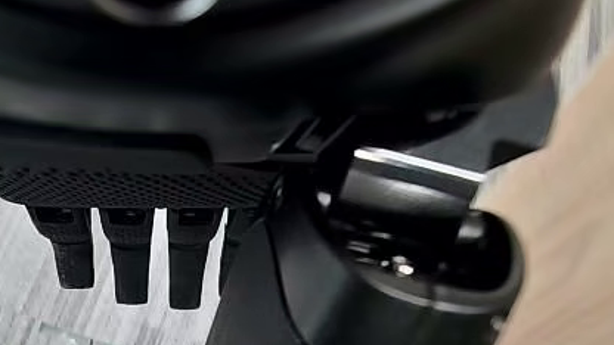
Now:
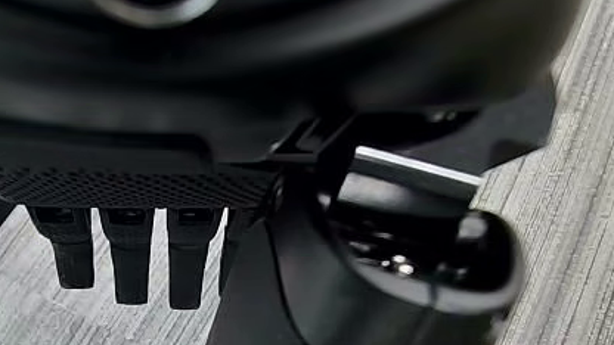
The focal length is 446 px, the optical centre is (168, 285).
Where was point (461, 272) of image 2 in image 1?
on the gripper
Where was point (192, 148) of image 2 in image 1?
on the gripper
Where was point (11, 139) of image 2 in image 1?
on the gripper
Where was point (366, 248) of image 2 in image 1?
on the gripper
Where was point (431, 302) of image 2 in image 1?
on the gripper
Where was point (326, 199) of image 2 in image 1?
on the gripper
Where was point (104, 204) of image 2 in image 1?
on the gripper
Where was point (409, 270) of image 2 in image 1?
on the gripper
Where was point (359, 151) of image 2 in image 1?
on the gripper
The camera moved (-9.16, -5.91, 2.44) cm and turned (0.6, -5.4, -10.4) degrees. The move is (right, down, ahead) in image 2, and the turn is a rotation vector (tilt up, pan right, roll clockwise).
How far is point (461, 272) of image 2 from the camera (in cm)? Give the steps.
In image 1: it moves with the camera, so can't triangulate
Depth by eye ~ 6.0 cm
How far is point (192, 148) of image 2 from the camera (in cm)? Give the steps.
In image 1: it moves with the camera, so can't triangulate
Depth by eye ~ 6.2 cm
